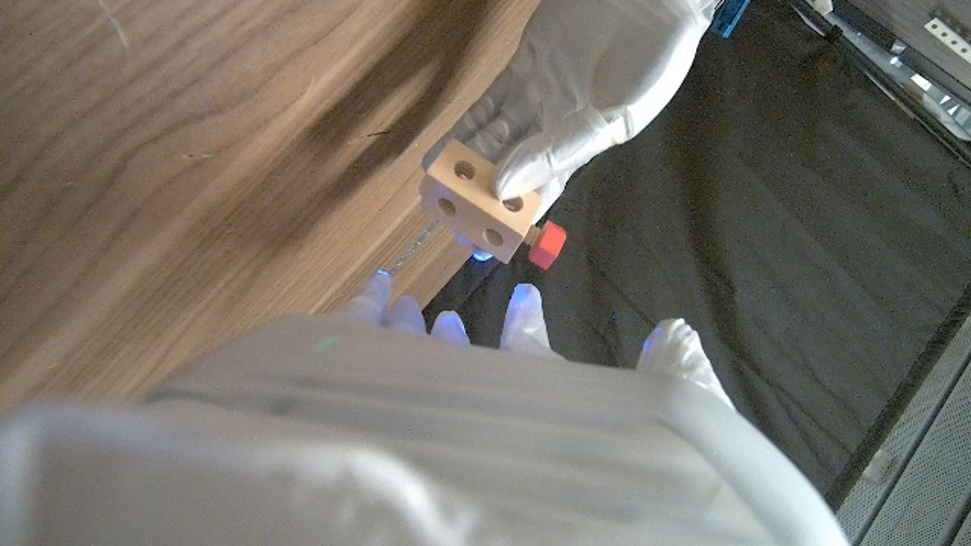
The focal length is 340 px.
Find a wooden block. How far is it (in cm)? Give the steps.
Location: (493, 222)
Opposite edges: (428, 168), (526, 232)
Apparent size = √((526 − 428)² + (232 − 168)²) = 117 px
True size ≈ 6.8 cm
Depth = focal length × true size ÷ apparent size = 340 × 6.8 ÷ 117 = 19.8 cm
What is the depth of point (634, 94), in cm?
18.5
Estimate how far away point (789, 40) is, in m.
0.794
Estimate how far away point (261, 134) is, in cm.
18.1
